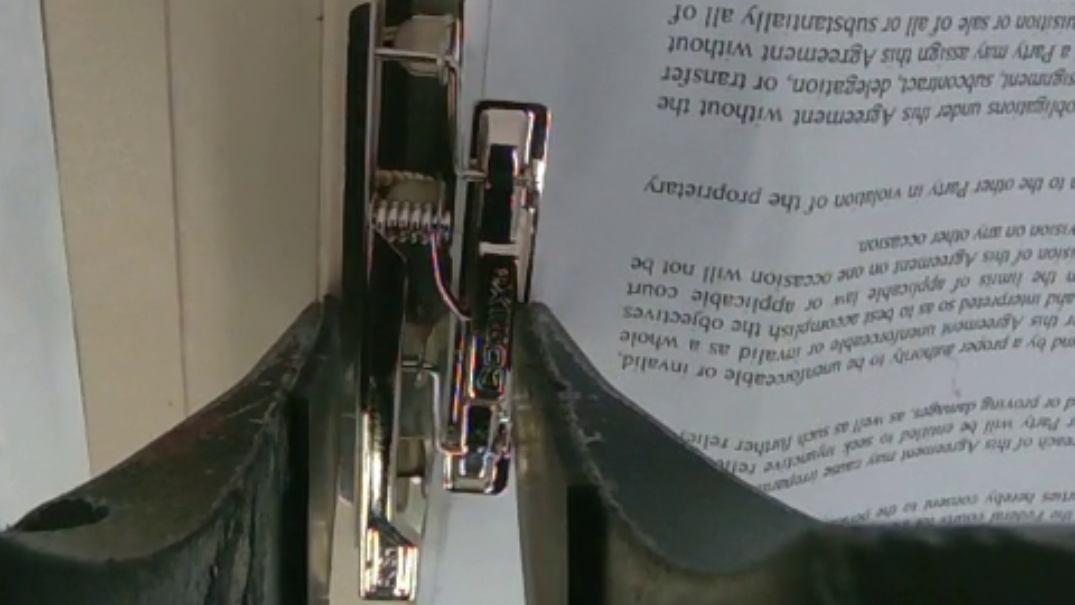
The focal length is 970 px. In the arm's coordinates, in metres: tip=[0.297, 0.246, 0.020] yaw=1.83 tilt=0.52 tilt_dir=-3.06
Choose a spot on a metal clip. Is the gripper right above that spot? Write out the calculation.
Metal clip: pixel (437, 205)
Going straight down, the gripper lands at: (429, 321)
Offset right in the image ≈ 0.001 m
Offset up in the image ≈ 0.022 m
Image right, in the arm's axes = (cos(yaw), sin(yaw)) = (cos(1.83), sin(1.83)) = (-0.256, 0.967)
Image up, in the arm's axes = (-sin(yaw), cos(yaw)) = (-0.967, -0.256)
Move = offset right × image right + offset up × image up = 0.001 × (-0.256, 0.967) + 0.022 × (-0.967, -0.256) = (-0.022, -0.005) m
Goal = tip + move = (0.297, 0.246) + (-0.022, -0.005) = (0.275, 0.241) m
Length of the move = √((-0.022)² + (-0.005)²) = 0.023 m
Lined up (within 0.02 m)? 0.023 ≥ 0.02, so no
